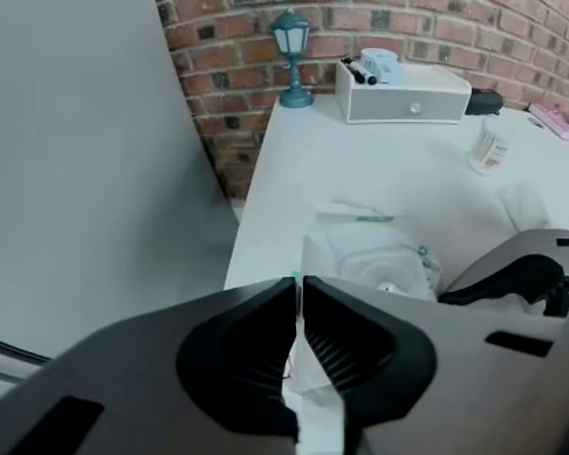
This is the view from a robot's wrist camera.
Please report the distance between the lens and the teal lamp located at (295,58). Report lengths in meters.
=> 0.300 meters.
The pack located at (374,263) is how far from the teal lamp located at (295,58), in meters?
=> 0.375 meters.
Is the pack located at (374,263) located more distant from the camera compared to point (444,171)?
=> Nope.
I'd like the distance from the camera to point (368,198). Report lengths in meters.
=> 0.232 meters.
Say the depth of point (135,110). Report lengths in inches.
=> 9.5 inches.
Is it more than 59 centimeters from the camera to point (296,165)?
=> Nope.
